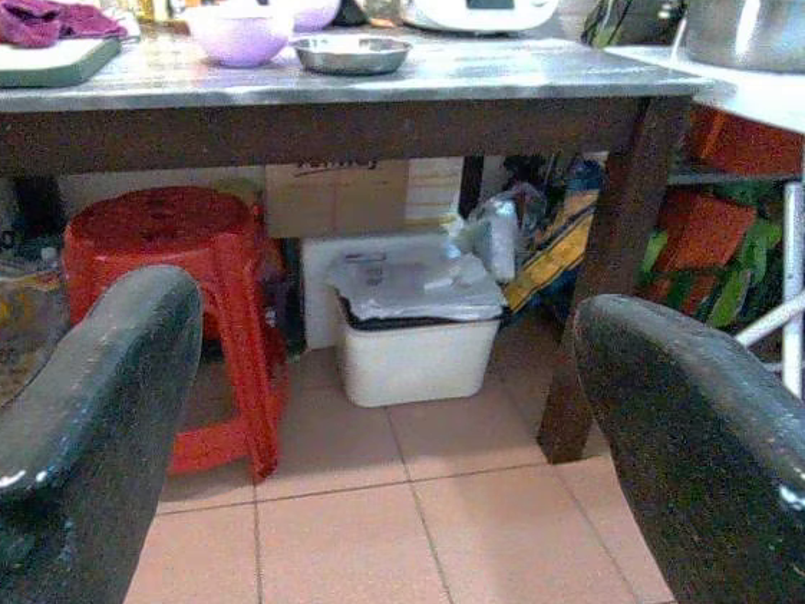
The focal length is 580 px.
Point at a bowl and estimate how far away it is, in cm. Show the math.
Position in the image: (238, 35)
Endpoints: (195, 37), (291, 34)
Size in the image = √((291 − 195)² + (37 − 34)²) = 96 px
Real size ≈ 11.9 cm
Depth = focal length × real size / size in the image = 580 × 11.9 / 96 = 71.9 cm
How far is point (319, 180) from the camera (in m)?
1.19
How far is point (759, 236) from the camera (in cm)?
125.1
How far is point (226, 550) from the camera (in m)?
0.95
